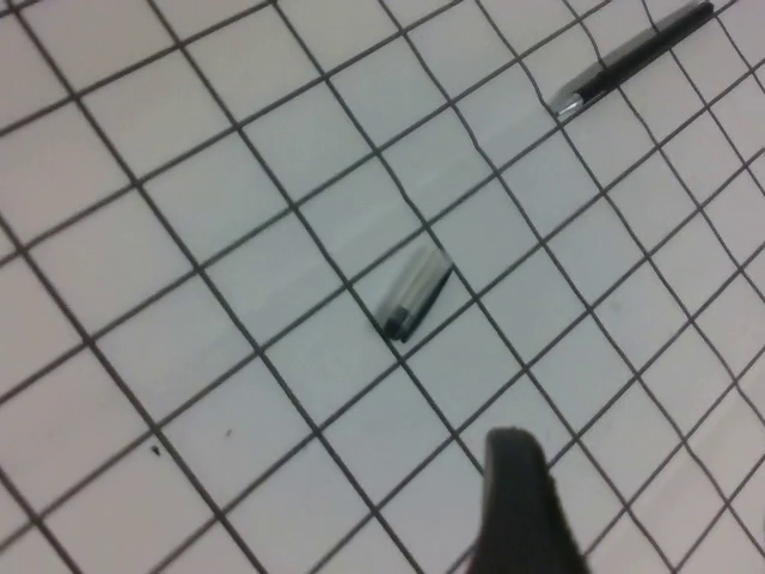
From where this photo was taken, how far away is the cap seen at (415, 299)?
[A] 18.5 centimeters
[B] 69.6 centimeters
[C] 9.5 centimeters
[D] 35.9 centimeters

[D]

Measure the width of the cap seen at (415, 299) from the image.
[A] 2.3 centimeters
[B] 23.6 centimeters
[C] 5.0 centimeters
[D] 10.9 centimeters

[A]

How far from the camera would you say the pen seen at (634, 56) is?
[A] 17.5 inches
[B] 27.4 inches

[A]

